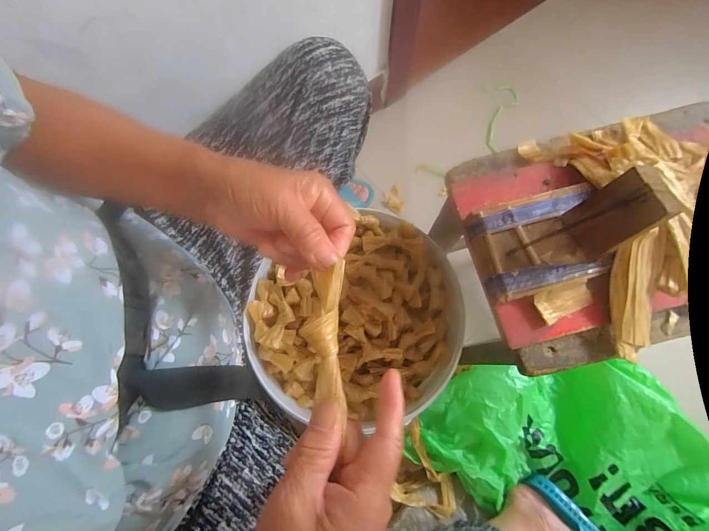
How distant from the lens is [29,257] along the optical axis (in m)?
0.192

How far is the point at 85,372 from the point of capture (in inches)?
8.16

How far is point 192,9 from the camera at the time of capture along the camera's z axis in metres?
0.459

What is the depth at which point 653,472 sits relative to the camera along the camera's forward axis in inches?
23.29

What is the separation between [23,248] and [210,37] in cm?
45.5

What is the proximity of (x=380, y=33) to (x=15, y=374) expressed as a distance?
784 mm

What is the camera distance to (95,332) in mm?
214

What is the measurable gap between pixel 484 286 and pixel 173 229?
0.329 meters

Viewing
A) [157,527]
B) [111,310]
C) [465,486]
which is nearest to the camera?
[111,310]

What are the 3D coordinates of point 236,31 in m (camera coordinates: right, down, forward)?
(-0.181, -0.361, 0.513)

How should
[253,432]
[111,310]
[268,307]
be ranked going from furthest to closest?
[268,307], [253,432], [111,310]

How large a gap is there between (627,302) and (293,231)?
0.949 ft

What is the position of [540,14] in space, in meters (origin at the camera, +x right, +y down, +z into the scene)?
(0.556, -0.751, 0.995)

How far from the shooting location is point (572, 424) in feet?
2.025

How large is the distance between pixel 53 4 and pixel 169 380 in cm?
43.8

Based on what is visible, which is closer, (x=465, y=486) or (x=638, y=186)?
(x=638, y=186)

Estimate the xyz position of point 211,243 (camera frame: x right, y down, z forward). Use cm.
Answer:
(-16.0, -2.5, 37.3)

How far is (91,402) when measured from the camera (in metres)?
0.209

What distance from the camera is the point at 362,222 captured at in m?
0.453

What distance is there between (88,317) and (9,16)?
38.6cm

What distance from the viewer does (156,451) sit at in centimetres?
25.5

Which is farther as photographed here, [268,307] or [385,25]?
[385,25]

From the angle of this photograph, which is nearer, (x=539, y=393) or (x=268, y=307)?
(x=268, y=307)
